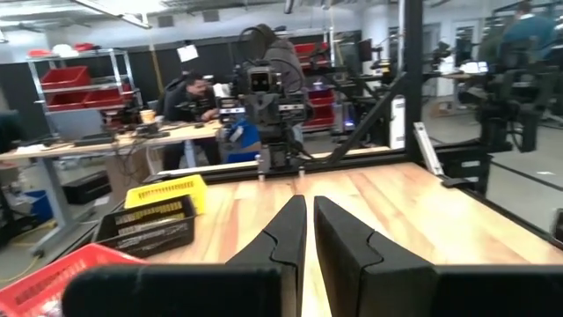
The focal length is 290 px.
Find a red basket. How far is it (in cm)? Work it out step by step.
Position in the image: (67, 77)
Opposite edges: (40, 80), (89, 75)
Span in the image = √((89 − 40)² + (80 − 75)²) = 49 px
Actual span ≈ 63.9 cm
Distance = focal length × actual span / span in the image = 290 × 63.9 / 49 = 378.2 cm
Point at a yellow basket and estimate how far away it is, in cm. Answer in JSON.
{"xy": [149, 194], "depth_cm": 63.2}
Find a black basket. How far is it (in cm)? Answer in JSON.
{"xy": [145, 240], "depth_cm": 44.2}
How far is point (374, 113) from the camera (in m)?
0.738
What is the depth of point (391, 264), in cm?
5.8
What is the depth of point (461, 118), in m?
4.301
